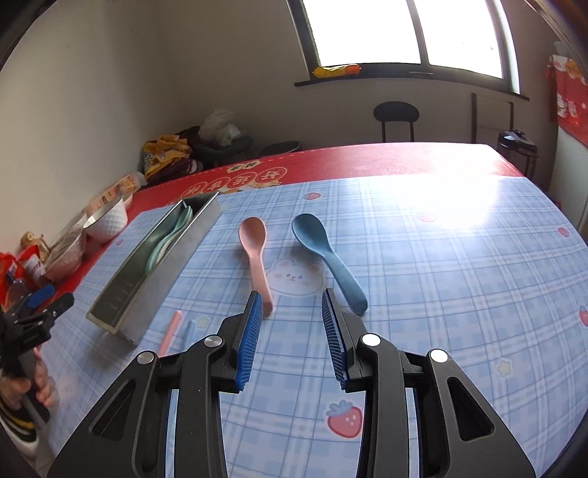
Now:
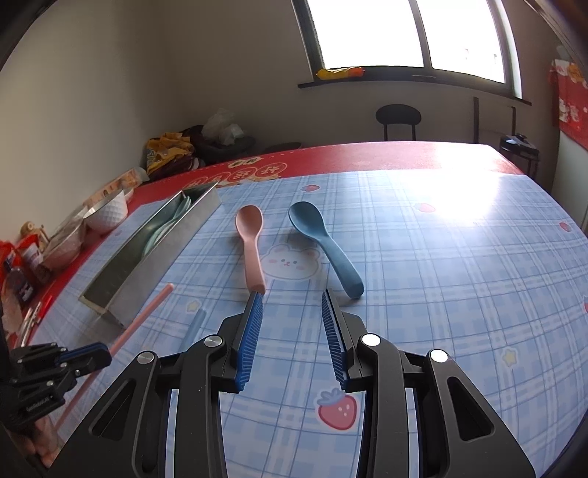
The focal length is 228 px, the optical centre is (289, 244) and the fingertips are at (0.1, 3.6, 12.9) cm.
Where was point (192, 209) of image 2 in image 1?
[195, 221]
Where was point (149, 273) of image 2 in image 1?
[156, 288]
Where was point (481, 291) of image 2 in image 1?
[479, 304]
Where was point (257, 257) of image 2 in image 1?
[263, 273]
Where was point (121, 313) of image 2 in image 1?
[130, 330]
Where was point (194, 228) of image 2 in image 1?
[197, 239]
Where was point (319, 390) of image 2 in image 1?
[327, 402]
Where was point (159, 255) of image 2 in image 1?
[165, 270]
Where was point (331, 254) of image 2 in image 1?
[334, 269]
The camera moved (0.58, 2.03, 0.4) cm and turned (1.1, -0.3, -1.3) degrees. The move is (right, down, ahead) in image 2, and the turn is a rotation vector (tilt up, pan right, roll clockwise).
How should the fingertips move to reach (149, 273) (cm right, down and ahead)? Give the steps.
Match in image 1: (156, 288)
Lens distortion: too large to triangulate
Depth by eye ≈ 23.4 cm
Right of the camera ≈ -16.8 cm
Down from the camera ≈ 3.4 cm
Offset = (right, down, depth) − fingertips = (-16.8, 3.4, 23.4) − (0.1, 3.6, 12.9) = (-16.9, -0.2, 10.5) cm
Between the fingers? no
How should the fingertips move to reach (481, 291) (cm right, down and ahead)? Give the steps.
Match in image 1: (479, 304)
Lens distortion: too large to triangulate
Depth by eye ≈ 14.2 cm
Right of the camera ≈ 16.6 cm
Down from the camera ≈ 4.1 cm
Offset = (right, down, depth) − fingertips = (16.6, 4.1, 14.2) − (0.1, 3.6, 12.9) = (16.5, 0.5, 1.3) cm
Between the fingers? no
